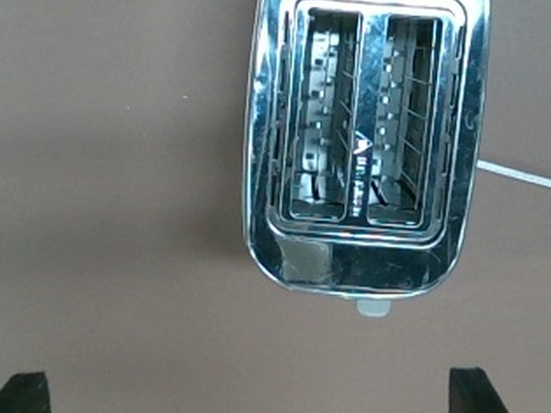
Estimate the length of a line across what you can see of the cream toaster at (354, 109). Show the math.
Actual size: about 15.6 cm
Edge pixels: (246, 99), (481, 121)
Size in pixels = sqrt((481 - 246)^2 + (121 - 99)^2) = 236 px
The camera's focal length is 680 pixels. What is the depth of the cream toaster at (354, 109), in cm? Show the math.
Depth = focal length * actual size / size in pixels = 680 * 15.6 / 236 = 44.9 cm
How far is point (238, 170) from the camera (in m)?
0.63
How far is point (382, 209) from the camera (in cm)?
46.4
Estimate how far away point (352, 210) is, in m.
0.46
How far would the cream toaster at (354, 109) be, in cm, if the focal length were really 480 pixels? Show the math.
Depth = focal length * actual size / size in pixels = 480 * 15.6 / 236 = 31.7 cm
